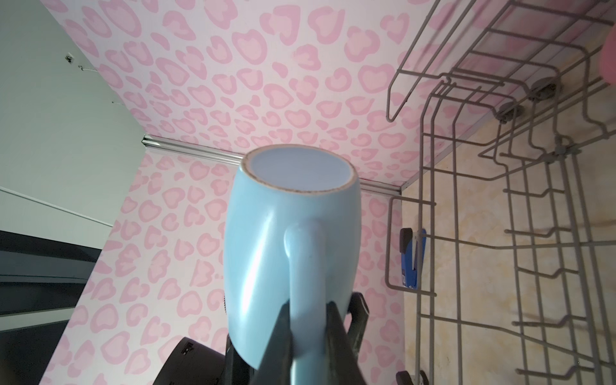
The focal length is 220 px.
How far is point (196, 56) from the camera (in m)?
0.483
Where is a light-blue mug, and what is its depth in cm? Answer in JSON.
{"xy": [294, 215], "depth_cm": 8.5}
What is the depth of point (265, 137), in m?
0.690
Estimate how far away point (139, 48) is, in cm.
48.8
